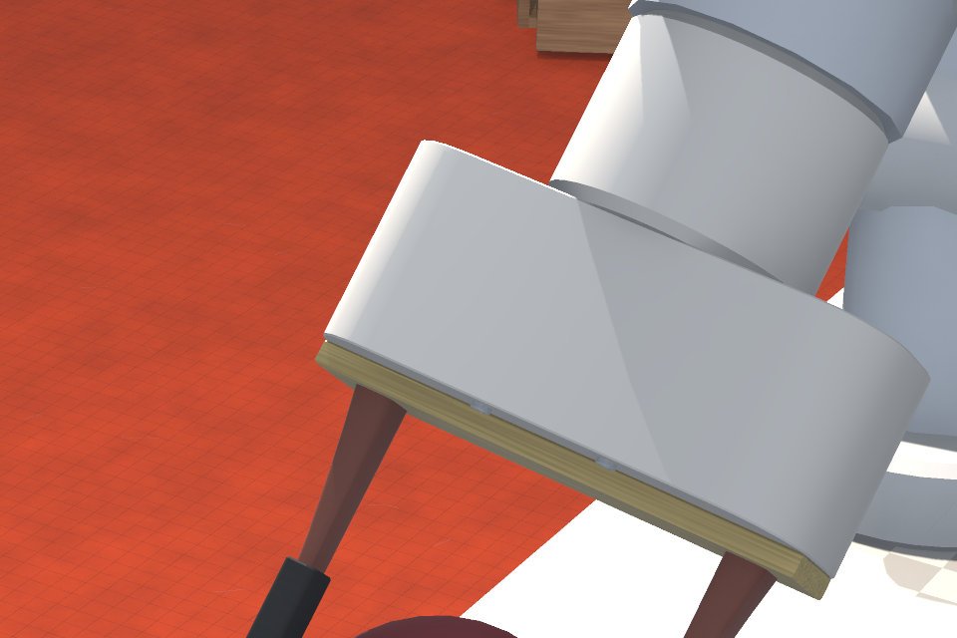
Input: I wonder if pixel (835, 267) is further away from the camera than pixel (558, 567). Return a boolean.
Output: True
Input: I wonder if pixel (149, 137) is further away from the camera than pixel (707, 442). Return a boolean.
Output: True
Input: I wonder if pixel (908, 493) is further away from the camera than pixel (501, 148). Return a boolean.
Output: False
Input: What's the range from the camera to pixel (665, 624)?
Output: That's 4.3 feet.
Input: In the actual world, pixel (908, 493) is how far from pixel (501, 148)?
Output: Looks like 6.7 feet.
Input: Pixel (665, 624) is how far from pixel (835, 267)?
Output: Around 6.2 feet.
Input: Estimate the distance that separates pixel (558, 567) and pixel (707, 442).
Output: Roughly 1.6 feet in a straight line.
